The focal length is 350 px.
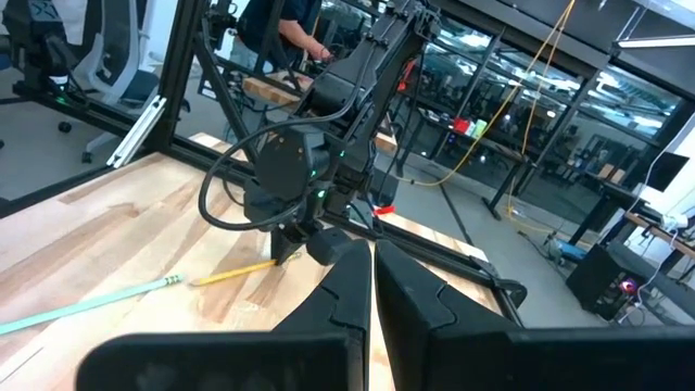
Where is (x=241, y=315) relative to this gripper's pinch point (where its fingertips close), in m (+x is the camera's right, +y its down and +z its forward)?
(-0.132, 0.125, 0.303)

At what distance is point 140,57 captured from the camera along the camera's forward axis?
2.072 m

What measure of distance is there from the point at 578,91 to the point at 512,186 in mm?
1346

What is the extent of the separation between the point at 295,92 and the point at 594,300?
114.50 inches

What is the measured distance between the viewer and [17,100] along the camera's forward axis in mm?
2272

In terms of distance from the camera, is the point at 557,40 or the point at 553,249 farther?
the point at 557,40

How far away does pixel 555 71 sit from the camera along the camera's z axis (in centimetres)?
418.5

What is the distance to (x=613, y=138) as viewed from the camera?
4.257 meters

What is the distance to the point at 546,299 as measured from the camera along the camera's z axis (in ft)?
9.191

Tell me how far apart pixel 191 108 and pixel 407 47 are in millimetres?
2266

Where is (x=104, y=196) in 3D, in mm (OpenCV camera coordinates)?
(-344, 5, 501)

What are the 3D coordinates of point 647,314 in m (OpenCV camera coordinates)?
(2.421, 0.974, 2.802)

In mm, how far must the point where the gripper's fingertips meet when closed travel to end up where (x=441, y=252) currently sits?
684

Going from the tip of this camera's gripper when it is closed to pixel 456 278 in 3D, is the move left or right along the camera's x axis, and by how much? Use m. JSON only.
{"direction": "right", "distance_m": 0.213}

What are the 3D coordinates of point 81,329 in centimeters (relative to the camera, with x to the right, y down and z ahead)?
(-24.2, 12.6, 32.2)

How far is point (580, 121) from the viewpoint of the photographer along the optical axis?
428.2 centimetres

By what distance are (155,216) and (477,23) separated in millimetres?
4585

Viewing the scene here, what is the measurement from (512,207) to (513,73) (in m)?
1.677

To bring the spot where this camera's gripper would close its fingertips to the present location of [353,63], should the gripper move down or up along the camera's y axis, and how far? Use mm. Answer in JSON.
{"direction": "up", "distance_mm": 179}

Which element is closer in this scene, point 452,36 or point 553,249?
point 553,249

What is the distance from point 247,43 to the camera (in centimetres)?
179.1

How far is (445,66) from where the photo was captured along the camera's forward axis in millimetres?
4366

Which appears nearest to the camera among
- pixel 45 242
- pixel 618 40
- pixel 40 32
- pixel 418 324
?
pixel 418 324

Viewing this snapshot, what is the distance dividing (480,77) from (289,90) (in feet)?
10.921

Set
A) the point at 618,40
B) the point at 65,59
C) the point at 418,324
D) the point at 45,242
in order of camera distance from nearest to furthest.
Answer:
the point at 418,324, the point at 45,242, the point at 65,59, the point at 618,40

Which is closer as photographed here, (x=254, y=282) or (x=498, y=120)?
(x=254, y=282)

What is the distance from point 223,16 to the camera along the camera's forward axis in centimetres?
169.8
